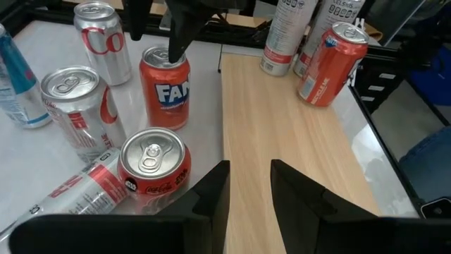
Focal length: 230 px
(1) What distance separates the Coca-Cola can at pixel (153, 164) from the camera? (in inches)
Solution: Looks like 7.7 inches.
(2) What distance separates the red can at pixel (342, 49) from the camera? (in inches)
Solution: Looks like 12.0 inches.
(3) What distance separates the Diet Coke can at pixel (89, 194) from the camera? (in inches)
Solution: Looks like 9.3 inches.
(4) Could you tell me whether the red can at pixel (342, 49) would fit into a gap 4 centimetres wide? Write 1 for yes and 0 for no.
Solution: 0
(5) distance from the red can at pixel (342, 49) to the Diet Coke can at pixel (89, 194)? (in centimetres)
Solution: ~35.3 centimetres
